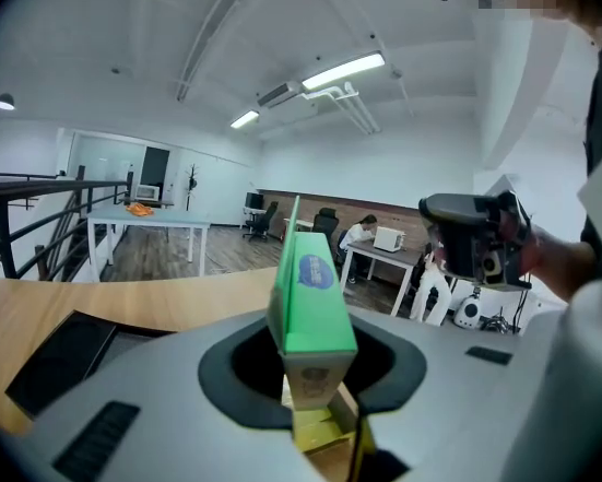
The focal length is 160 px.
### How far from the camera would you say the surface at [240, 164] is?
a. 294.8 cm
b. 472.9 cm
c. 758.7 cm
b.

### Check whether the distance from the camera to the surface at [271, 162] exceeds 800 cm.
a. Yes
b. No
b.

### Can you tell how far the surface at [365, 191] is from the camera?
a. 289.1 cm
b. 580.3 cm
a.

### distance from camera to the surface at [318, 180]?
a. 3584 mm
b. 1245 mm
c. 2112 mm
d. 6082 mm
a.

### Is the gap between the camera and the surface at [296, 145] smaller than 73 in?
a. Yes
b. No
b.

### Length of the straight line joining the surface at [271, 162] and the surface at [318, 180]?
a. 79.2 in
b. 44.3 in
a.

